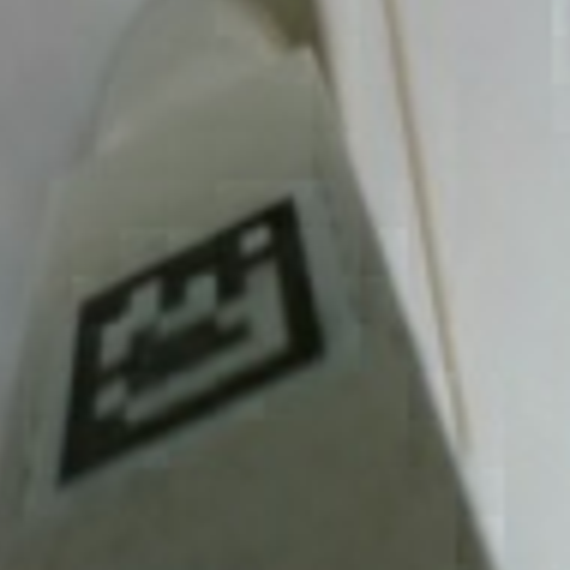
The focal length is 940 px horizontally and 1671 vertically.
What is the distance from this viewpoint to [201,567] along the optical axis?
6.0 centimetres

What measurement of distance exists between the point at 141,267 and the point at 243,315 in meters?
0.017

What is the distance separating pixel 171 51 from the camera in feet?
0.426

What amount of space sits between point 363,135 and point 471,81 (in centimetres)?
1.4

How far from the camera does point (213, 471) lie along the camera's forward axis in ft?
0.219

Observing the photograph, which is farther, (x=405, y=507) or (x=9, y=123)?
(x=9, y=123)

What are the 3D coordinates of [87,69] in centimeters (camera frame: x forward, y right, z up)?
(14.6, -3.1, 1.9)

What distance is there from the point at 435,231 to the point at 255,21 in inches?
1.21

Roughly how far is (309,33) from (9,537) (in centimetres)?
8.8

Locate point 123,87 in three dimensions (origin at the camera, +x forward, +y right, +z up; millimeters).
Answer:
(134, -23, 16)

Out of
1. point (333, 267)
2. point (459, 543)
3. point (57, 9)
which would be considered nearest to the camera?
point (459, 543)

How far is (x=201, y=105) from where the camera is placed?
0.115 m

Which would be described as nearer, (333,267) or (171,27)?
(333,267)

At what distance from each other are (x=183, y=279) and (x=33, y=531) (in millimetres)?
23

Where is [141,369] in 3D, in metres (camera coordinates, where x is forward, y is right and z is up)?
(0.080, -0.012, -0.004)

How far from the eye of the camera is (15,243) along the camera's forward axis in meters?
0.150

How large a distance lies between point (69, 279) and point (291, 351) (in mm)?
33

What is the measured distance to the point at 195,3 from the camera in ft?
0.455

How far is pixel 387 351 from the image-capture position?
0.069 meters

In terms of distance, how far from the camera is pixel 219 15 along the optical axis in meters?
0.134

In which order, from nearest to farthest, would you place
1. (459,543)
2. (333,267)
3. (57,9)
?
1. (459,543)
2. (333,267)
3. (57,9)

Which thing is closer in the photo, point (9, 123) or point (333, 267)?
point (333, 267)

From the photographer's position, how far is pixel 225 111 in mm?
111
